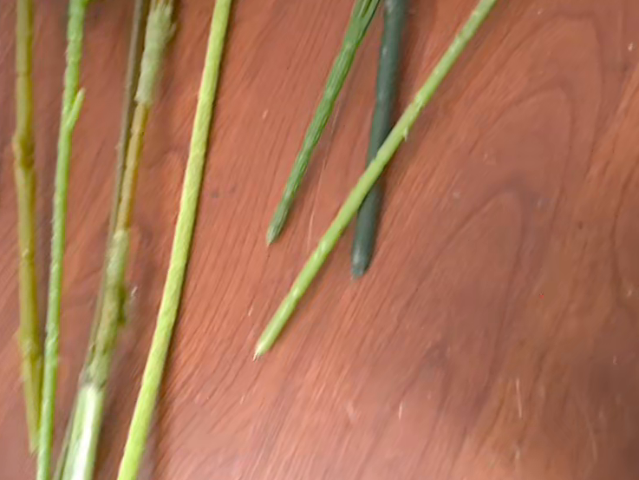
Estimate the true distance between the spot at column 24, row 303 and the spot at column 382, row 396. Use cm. 15.9 cm
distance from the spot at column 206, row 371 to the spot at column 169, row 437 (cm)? 2.6 cm
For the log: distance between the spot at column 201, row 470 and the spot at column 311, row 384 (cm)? 5.0 cm
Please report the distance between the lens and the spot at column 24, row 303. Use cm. 25.2 cm
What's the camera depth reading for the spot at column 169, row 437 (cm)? 22.2 cm
